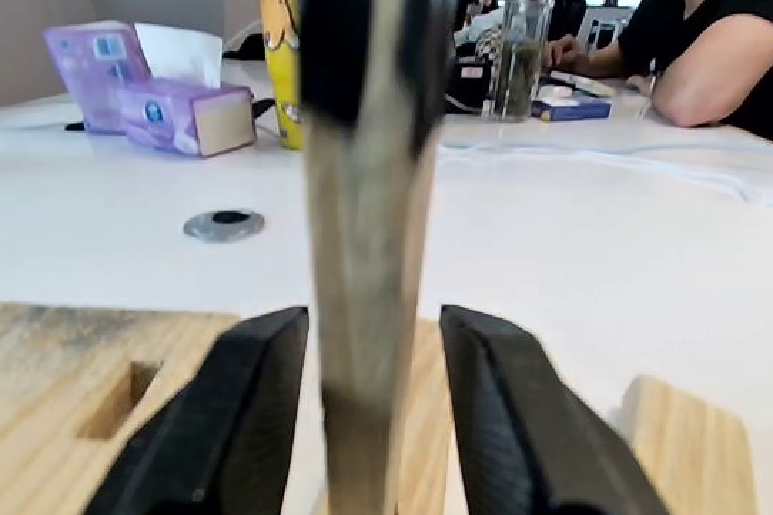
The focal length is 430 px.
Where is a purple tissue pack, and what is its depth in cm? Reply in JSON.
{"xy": [96, 56], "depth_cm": 50.5}
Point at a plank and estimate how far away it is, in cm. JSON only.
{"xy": [14, 430], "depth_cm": 13.4}
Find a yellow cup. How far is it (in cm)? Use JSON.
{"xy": [280, 56], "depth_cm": 46.5}
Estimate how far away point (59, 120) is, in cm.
62.2
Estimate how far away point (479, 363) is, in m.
0.075
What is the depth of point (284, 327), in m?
0.084
